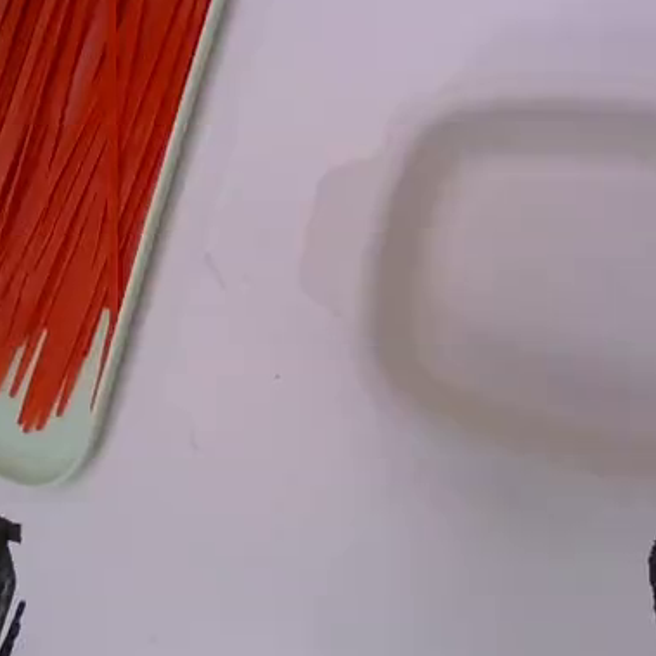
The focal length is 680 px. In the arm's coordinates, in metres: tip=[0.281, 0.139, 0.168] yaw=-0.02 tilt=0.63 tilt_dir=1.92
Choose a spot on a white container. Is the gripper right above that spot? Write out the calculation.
White container: pixel (608, 293)
Spot straight below the gripper: (461, 438)
Offset right in the picture: about 0.062 m
Offset up in the picture: about 0.058 m
Picture right, in the arm's axes = (cos(yaw), sin(yaw)) = (cos(-0.02), sin(-0.02)) = (1.000, -0.020)
Picture up, in the arm's axes = (-sin(yaw), cos(yaw)) = (0.020, 1.000)
Move = offset right * picture right + offset up * picture up = 0.062 * (1.000, -0.020) + 0.058 * (0.020, 1.000) = (0.063, 0.057) m
New position = tip + move = (0.281, 0.139) + (0.063, 0.057) = (0.344, 0.196) m
Length of the move = sqrt(0.063^2 + 0.057^2) = 0.085 m
Lined up (within 0.02 m)? 0.085 >= 0.02, so no
